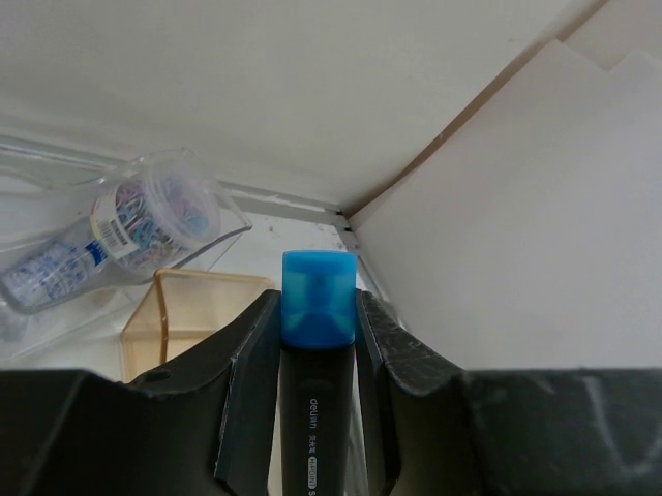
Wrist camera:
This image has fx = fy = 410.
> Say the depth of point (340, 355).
0.127 metres
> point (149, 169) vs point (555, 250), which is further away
point (555, 250)
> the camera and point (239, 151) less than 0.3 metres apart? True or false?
false
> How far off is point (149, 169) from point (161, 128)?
0.129 metres
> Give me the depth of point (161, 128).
0.347 metres
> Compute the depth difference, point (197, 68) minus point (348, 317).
0.178 metres
